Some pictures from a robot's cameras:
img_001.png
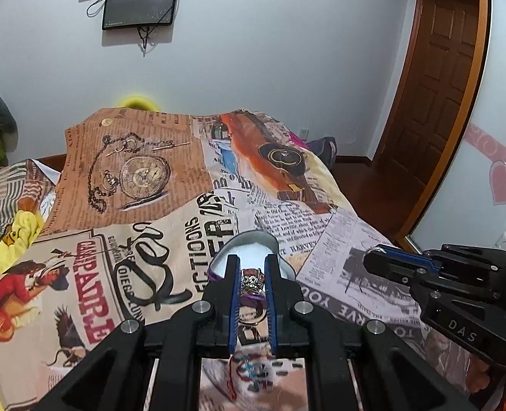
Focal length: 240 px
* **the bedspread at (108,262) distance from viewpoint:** 263mm
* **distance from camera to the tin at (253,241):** 312mm
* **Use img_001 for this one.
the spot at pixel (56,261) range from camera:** 262mm
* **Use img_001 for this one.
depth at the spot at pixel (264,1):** 1007mm
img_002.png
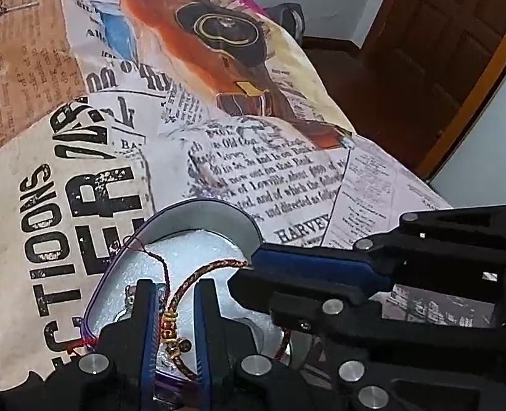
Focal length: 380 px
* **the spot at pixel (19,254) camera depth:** 159mm
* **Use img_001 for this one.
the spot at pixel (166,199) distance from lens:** 484mm
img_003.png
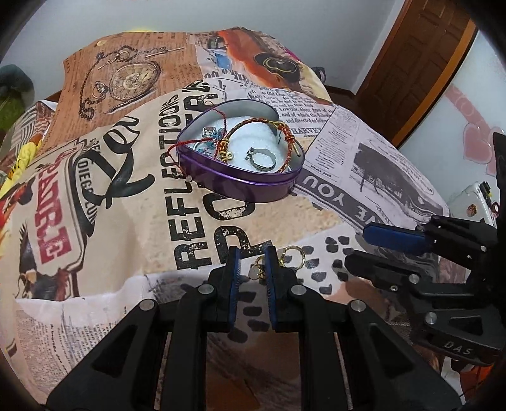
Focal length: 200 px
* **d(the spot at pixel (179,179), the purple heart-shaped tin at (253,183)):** 61mm
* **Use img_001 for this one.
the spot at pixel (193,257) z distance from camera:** 288mm
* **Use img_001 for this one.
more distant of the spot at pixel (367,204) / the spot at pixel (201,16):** The spot at pixel (367,204)
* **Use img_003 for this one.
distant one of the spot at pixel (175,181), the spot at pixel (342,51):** The spot at pixel (342,51)
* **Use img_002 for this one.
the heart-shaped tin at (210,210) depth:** 195mm
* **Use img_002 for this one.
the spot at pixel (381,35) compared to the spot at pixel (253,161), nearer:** The spot at pixel (253,161)
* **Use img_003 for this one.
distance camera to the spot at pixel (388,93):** 1303mm
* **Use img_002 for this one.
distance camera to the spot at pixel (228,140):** 275mm
